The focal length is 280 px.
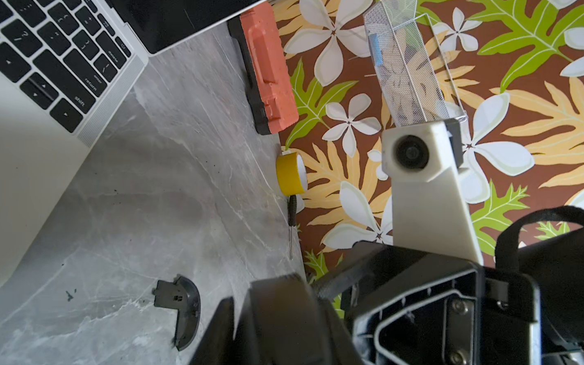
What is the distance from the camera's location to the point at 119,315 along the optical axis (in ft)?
0.647

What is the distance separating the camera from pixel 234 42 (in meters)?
0.510

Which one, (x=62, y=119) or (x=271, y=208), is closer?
(x=62, y=119)

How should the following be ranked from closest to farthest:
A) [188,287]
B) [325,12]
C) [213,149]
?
[188,287] < [213,149] < [325,12]

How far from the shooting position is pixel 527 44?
0.610 m

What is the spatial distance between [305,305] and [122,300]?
0.605ft

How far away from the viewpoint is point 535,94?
60.8 cm

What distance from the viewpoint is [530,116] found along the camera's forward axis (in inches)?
24.11

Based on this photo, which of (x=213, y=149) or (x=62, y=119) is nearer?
(x=62, y=119)

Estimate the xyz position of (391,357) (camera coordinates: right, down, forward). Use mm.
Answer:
(39, 64, 118)

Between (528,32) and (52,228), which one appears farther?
(528,32)

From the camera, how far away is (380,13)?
1.840 feet

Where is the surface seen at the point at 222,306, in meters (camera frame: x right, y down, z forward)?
(-0.023, 0.037, 0.090)

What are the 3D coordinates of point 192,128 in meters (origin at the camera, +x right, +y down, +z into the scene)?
(-0.122, -0.062, 0.326)

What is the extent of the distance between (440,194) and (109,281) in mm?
227

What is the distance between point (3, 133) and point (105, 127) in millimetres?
64

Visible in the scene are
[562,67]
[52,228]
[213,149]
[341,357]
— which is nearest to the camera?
[341,357]

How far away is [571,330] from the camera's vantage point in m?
0.181

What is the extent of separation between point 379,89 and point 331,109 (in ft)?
0.417

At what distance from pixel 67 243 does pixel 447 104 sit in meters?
0.726

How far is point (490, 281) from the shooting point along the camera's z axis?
155 mm

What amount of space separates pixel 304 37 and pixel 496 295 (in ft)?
2.437

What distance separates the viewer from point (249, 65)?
50.6cm
